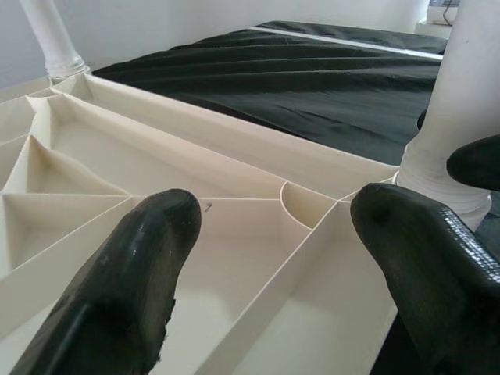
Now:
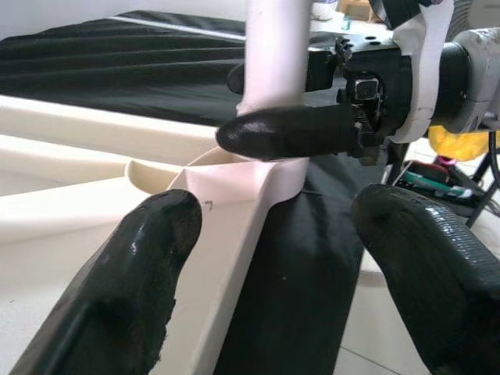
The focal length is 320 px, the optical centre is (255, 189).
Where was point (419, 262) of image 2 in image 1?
on the gripper
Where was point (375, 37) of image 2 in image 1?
out of view
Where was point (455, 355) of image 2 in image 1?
on the gripper
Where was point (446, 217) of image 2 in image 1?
on the gripper
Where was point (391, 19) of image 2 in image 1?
out of view
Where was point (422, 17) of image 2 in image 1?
out of view
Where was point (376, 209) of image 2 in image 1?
on the gripper
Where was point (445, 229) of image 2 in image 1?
on the gripper
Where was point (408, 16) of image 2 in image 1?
out of view
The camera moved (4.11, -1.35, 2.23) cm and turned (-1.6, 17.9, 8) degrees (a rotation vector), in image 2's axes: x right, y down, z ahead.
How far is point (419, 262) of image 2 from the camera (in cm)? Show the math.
In image 1: it moves with the camera, so can't triangulate
Depth ≈ 6.9 cm
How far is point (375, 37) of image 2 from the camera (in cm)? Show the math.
In image 1: out of view, so can't triangulate
Depth ≈ 16.9 cm
